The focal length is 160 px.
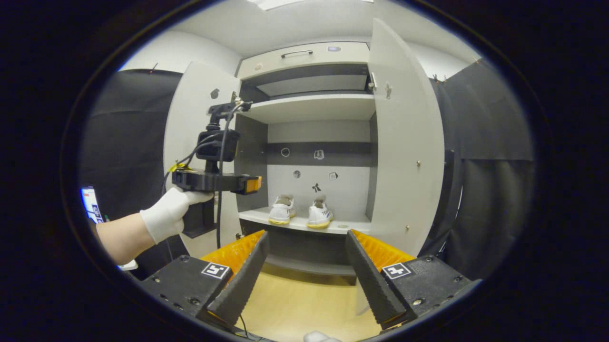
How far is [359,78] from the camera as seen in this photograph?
465 mm

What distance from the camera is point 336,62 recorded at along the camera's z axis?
0.36 metres

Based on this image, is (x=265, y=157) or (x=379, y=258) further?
(x=265, y=157)

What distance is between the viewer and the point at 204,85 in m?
0.30

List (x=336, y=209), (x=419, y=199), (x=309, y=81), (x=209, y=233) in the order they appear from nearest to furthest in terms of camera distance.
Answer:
(x=419, y=199)
(x=209, y=233)
(x=309, y=81)
(x=336, y=209)

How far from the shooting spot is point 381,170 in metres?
0.34

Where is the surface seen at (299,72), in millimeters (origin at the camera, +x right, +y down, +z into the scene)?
(-25, -433, 442)

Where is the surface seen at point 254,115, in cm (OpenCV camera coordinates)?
(-21.3, -27.6, 55.3)

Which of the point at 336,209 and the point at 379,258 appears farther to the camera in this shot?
the point at 336,209

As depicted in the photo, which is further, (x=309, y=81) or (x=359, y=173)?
(x=359, y=173)

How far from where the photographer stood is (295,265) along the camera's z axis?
1.558 ft

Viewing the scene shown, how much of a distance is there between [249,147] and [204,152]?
1.357ft

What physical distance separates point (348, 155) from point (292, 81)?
1.474ft

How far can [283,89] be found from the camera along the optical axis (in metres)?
0.61

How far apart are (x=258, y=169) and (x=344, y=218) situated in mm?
453

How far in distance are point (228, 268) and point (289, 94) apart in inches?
32.09

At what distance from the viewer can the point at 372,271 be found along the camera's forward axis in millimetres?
73

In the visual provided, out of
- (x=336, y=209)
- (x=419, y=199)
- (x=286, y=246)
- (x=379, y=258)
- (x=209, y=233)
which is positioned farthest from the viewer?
(x=336, y=209)

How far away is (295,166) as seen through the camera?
0.73 metres

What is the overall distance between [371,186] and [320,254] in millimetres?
386

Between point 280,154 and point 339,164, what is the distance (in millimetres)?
296

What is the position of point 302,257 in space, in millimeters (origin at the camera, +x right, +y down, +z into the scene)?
(-14, 381, 530)

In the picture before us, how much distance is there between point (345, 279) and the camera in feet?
1.62
